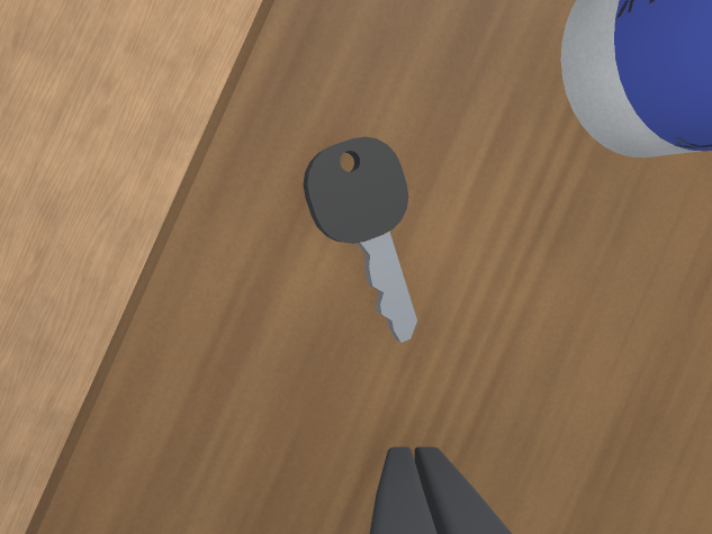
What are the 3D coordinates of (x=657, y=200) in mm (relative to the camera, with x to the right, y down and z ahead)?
(68, -15, 135)

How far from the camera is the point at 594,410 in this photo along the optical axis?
0.135 meters

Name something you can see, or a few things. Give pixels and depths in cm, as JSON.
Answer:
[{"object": "key", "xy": [366, 217], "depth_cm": 11.0}]

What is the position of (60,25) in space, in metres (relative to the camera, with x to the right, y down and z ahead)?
(-0.363, -0.297, 0.673)

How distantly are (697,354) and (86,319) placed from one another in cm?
71.6

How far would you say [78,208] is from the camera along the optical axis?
69.8 cm

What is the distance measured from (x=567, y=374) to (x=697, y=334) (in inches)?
1.44

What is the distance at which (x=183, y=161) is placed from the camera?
2.408 feet

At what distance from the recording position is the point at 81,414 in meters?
0.101

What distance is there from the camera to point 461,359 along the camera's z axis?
123 millimetres

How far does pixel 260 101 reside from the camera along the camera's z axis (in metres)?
0.105

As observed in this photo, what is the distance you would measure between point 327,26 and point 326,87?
0.44 inches

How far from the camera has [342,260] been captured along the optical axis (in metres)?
0.113

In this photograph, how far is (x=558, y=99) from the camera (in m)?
0.125

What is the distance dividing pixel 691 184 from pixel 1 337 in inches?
30.03
